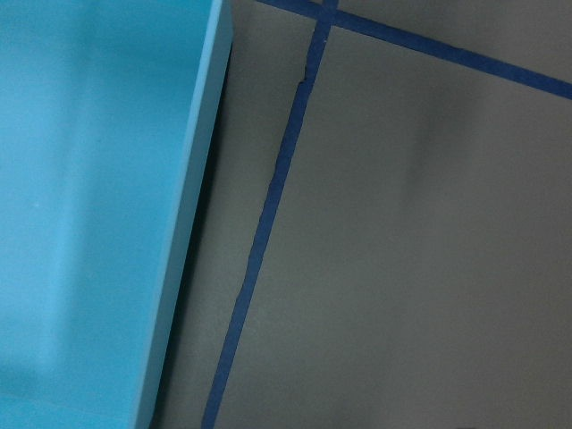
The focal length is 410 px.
What distance is the point at (121, 300) from the camera at? (in centimetres) No need to be exact. -> 31
distance camera the point at (542, 46)
(in centimetres) No need to be exact. -> 28
How far does the point at (71, 285) lie from the point of view of this shot? (in centimetres) No need to be exact. -> 30
I want to know how far the point at (542, 46) is from the point at (21, 135). (in centimetres) No need to be exact. -> 37
What's the camera depth reading for the point at (204, 404)? (in centimetres) No need to be exact. -> 32
